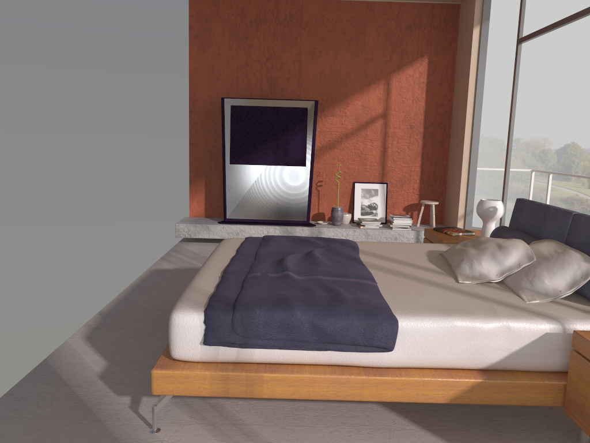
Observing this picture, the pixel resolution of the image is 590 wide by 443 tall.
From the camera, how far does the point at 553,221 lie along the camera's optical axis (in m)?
3.42

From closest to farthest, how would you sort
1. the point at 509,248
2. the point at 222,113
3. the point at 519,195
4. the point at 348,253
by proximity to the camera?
the point at 509,248, the point at 348,253, the point at 222,113, the point at 519,195

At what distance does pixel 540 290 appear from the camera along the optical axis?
2.69 meters

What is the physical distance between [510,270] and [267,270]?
1398 millimetres

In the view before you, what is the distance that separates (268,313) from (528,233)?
2309 mm

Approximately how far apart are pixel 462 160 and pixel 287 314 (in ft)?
15.3

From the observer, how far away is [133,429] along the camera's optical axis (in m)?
2.39

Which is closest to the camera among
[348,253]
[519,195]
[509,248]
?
[509,248]

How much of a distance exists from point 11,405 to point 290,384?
1429mm

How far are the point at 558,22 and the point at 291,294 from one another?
11.6 ft

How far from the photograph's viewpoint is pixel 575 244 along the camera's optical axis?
3.11 metres

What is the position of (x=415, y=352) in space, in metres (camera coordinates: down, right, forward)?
(0.61, 0.56, 2.37)

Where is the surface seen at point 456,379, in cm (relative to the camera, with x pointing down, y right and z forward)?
(72, 73, 233)

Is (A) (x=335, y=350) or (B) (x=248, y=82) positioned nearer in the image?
(A) (x=335, y=350)

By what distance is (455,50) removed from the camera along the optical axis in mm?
6650

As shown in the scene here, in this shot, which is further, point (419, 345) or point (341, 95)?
point (341, 95)

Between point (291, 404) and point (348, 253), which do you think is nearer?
point (291, 404)

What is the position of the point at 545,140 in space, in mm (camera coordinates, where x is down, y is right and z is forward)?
(-3355, 10399, 21175)

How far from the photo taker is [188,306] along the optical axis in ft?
7.98

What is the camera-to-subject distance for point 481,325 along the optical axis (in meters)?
2.35

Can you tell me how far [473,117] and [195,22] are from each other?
12.2 ft

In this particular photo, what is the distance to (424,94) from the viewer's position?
674cm

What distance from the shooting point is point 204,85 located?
22.1 ft
